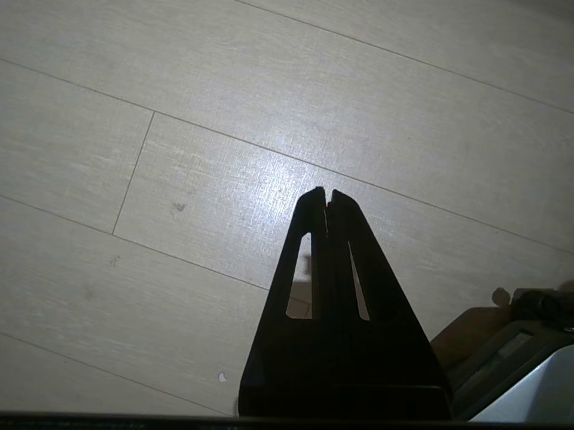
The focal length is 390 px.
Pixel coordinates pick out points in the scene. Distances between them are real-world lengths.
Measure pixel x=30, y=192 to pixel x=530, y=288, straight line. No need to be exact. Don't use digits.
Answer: seventy-seven centimetres
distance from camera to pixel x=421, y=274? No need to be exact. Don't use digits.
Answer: fifty-eight centimetres
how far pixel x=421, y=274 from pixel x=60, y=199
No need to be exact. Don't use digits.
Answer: fifty-six centimetres
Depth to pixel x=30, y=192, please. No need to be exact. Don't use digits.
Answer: sixty centimetres
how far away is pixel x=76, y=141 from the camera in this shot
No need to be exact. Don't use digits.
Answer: sixty centimetres
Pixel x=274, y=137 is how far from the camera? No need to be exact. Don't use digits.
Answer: fifty-eight centimetres
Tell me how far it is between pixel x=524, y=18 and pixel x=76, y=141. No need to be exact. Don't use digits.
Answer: seventy centimetres
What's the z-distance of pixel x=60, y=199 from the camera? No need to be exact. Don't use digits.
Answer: sixty centimetres
